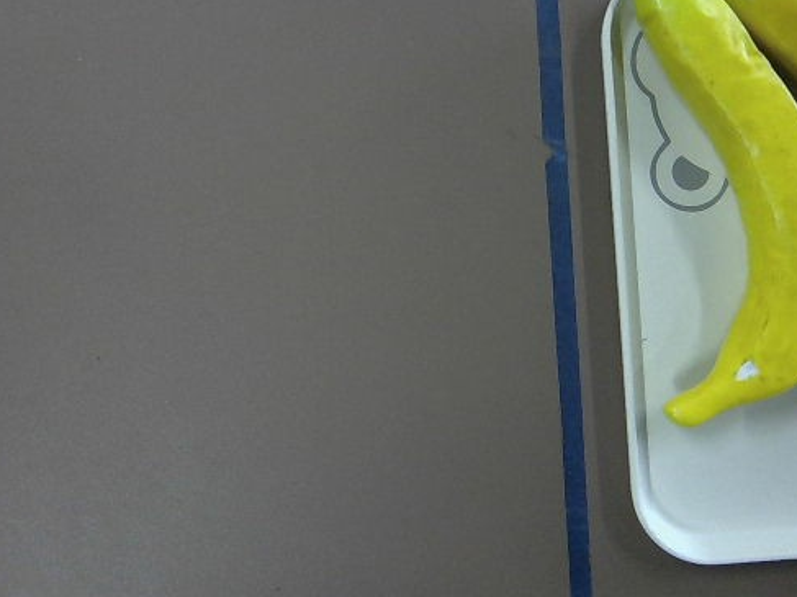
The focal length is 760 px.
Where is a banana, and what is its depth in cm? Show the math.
Position in the image: (740, 102)
Opposite edges: (731, 10), (761, 398)
Span in pixels = √((761 - 731)² + (398 - 10)²) = 389 px
Actual span ≈ 16.2 cm
Depth = focal length · actual span / span in pixels = 760 · 16.2 / 389 = 31.7 cm
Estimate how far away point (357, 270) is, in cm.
34.8
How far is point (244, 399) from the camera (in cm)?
35.1
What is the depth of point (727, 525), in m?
0.344
